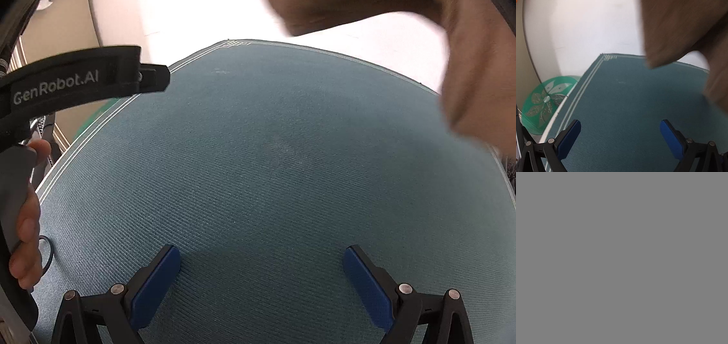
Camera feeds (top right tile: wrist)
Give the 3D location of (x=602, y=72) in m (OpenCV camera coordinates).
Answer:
(-0.076, -0.054, 0.362)

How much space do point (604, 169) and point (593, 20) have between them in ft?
1.970

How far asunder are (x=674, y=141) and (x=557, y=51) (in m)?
0.770

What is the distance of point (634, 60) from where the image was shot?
46.6 centimetres

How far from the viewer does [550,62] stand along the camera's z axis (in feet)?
2.009

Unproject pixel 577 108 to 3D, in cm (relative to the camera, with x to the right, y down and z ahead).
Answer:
(-11.7, 5.8, 22.7)

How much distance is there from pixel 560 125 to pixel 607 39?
0.470 metres

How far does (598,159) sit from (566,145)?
117 mm

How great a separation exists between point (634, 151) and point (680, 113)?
170 mm

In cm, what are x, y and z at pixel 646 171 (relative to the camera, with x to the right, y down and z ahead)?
(4.5, 15.6, 11.7)

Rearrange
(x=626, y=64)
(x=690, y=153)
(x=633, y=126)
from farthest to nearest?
(x=626, y=64) → (x=633, y=126) → (x=690, y=153)

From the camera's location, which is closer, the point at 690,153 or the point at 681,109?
the point at 690,153

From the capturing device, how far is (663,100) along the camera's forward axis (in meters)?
0.268

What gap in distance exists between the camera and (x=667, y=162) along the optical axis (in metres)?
0.127

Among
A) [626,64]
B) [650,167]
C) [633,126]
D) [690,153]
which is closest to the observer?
[690,153]

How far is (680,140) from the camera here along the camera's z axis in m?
0.063

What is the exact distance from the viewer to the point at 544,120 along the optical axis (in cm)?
35.1

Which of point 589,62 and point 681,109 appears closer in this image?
point 681,109

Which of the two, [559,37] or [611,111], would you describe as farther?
[559,37]

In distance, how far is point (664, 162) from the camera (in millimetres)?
128

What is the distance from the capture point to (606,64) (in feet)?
1.358

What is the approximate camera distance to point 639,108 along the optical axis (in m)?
0.241

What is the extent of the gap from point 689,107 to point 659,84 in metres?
0.133
